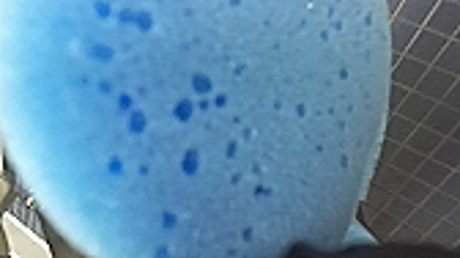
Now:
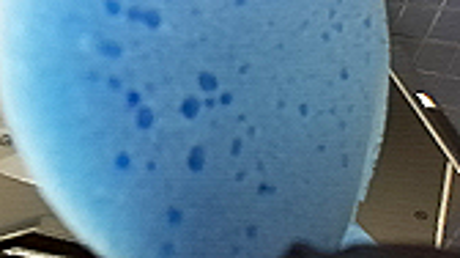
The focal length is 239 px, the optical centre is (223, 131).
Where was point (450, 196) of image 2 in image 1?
out of view
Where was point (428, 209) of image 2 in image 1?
out of view
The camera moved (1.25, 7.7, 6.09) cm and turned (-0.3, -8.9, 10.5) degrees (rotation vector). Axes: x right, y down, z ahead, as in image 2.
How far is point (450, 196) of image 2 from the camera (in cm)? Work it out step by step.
In image 1: out of view, so can't triangulate
Estimated depth ~ 22.2 cm
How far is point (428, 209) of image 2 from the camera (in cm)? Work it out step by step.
In image 1: out of view, so can't triangulate
Estimated depth ~ 23.0 cm
